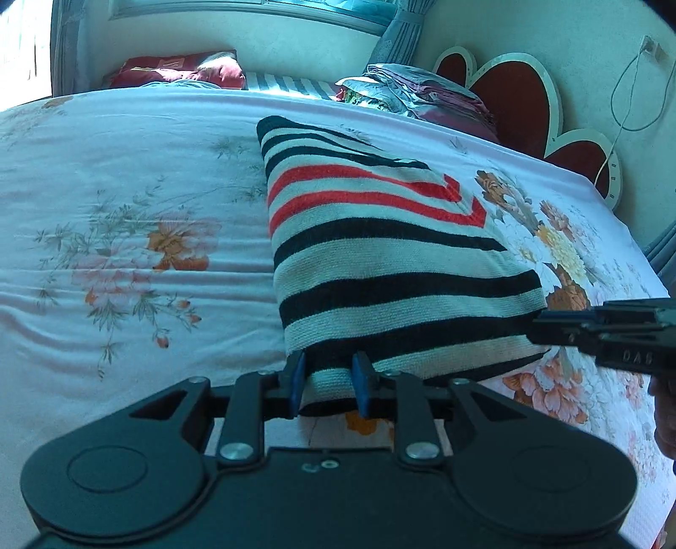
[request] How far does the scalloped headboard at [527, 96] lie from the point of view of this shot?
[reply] 108.1 cm
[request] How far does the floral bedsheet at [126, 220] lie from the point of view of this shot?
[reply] 22.7 cm
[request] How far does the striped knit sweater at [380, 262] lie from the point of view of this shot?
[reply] 20.0 cm
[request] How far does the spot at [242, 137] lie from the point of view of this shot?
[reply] 34.8 cm
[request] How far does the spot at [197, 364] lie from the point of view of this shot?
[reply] 16.8 cm
